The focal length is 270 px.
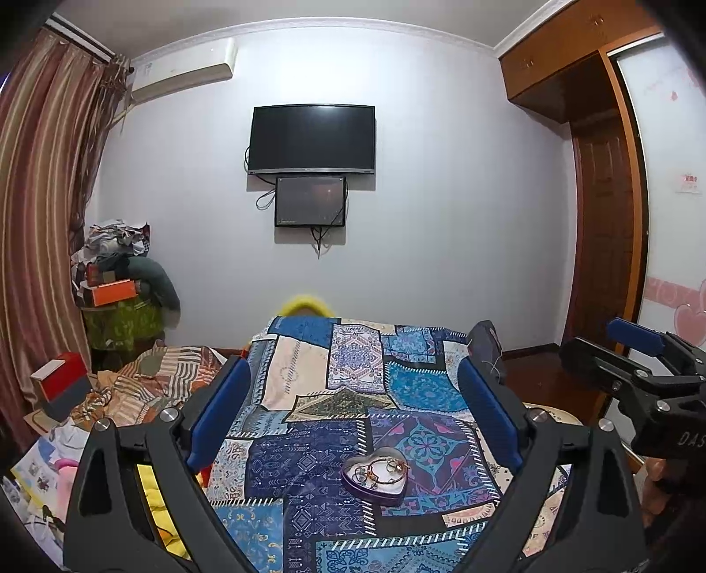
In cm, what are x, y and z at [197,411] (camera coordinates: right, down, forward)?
(-5.6, 4.6, 7.7)

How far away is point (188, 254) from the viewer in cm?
148.8

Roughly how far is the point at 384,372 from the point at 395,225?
1.024 meters

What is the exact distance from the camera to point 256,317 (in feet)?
5.292

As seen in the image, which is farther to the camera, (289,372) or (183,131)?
(183,131)

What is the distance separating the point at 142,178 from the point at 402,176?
69.76 inches

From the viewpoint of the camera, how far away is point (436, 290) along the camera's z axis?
1.694m

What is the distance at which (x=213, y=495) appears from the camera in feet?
0.999

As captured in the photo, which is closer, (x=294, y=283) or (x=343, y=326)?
(x=343, y=326)

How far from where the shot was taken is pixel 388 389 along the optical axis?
2.359 feet

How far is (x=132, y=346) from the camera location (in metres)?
0.992

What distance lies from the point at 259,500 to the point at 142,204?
6.254ft

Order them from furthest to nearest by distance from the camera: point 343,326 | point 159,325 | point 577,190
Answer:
point 577,190, point 159,325, point 343,326

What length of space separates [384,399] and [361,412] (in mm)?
118

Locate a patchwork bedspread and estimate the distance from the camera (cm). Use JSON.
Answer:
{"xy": [309, 396], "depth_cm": 64.1}

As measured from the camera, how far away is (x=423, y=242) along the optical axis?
63.98 inches

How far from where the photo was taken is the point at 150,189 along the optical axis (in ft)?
4.486

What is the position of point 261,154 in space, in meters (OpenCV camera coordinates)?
(-0.533, -0.745, 1.363)
